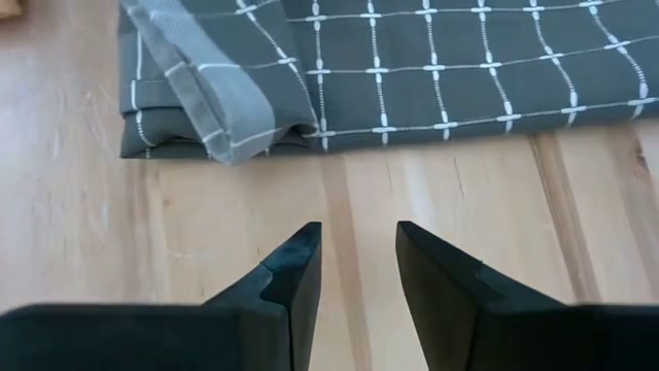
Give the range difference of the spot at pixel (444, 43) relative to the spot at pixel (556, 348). 13.3 cm
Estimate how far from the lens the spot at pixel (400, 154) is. 17.1 cm
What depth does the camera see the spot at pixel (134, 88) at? 16.3 cm
